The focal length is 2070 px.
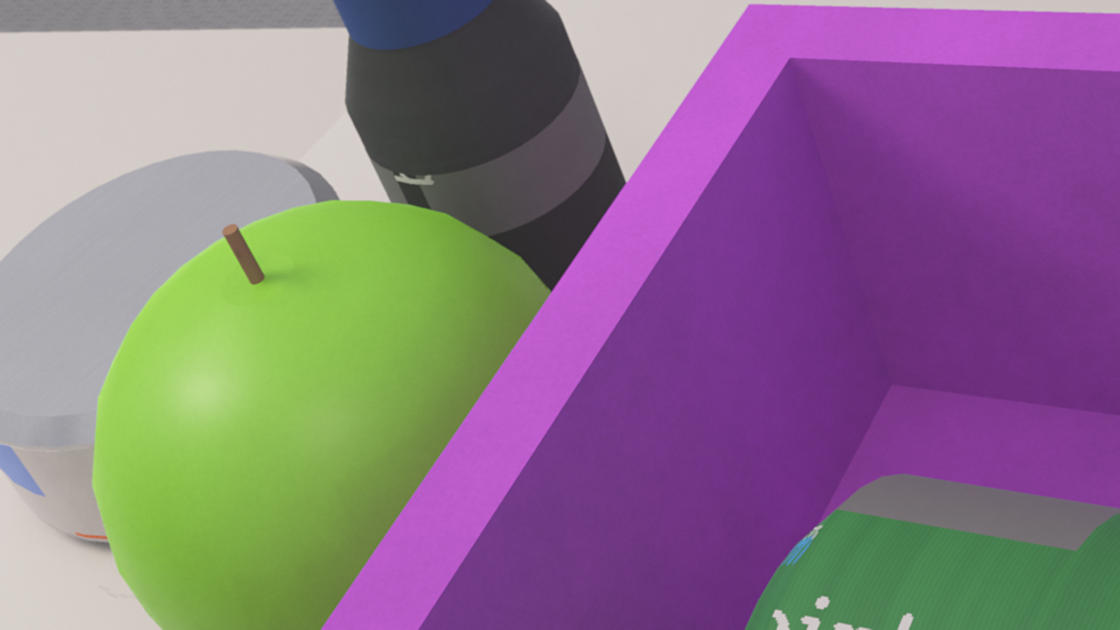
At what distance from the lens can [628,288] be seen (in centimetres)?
29.1

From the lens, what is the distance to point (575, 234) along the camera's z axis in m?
0.381

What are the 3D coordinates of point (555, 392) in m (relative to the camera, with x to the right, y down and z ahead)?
(-0.001, 0.010, 0.279)

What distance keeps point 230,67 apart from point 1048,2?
0.213 metres

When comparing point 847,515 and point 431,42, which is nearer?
point 847,515

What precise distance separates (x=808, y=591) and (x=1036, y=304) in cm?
11.1

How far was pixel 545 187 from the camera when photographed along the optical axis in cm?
37.2

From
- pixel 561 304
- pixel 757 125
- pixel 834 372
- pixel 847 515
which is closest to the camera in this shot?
pixel 847 515

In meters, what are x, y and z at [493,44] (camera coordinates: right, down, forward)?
(-0.012, -0.047, 0.359)

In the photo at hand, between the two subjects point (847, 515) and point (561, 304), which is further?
point (561, 304)

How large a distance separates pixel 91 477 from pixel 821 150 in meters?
0.151

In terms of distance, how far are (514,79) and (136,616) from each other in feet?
0.406

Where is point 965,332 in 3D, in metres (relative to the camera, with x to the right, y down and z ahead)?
(0.068, 0.003, 0.345)

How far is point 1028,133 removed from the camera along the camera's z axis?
30.7 cm

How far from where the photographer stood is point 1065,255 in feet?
1.054

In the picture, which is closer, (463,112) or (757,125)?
(757,125)

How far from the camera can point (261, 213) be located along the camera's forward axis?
1.346 ft

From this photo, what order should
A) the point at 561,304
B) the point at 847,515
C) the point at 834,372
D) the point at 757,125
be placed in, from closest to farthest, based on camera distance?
the point at 847,515, the point at 561,304, the point at 757,125, the point at 834,372

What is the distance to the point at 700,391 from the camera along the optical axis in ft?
1.008

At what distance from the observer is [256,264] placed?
1.035 feet

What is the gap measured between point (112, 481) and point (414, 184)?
0.084 metres

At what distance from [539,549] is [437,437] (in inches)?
1.35

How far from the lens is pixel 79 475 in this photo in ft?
1.268
